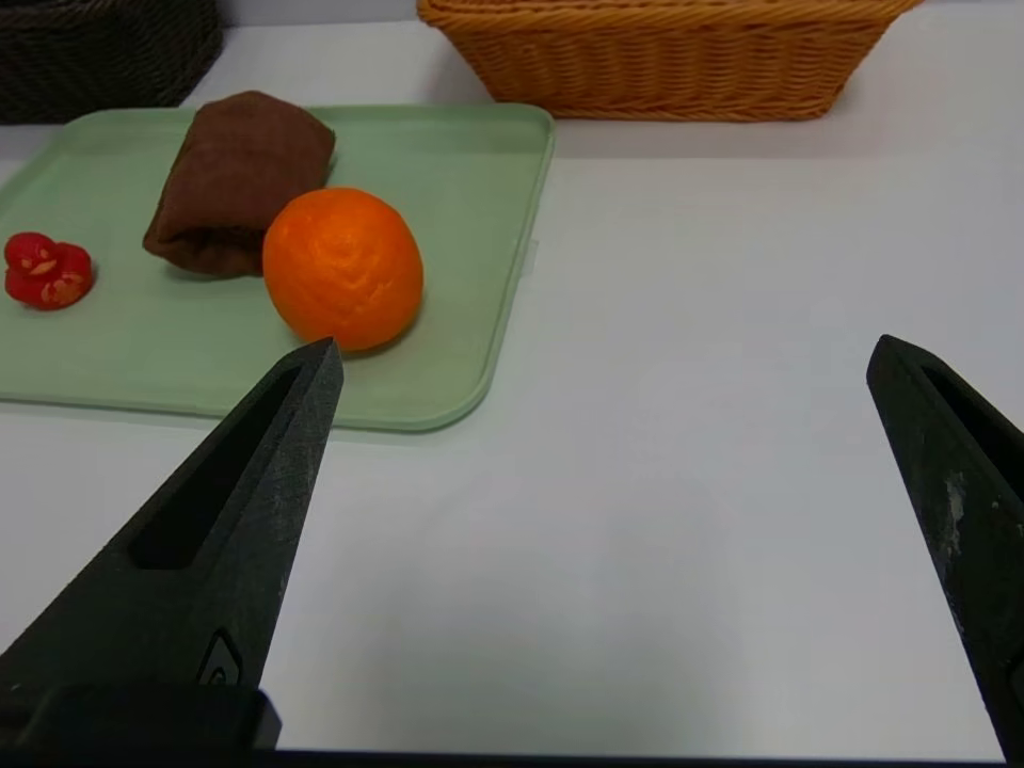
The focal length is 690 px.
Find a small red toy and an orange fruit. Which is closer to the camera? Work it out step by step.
Small red toy: pixel (47, 265), depth ≈ 37.9 cm
Orange fruit: pixel (340, 252), depth ≈ 30.5 cm
Comparison: 30.5 < 37.9
Answer: orange fruit
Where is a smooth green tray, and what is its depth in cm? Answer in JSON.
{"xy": [170, 339], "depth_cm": 37.4}
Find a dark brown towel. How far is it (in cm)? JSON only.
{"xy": [255, 150], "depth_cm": 38.3}
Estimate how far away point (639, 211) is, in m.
0.41
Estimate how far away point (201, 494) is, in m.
0.08
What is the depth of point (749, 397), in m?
0.32
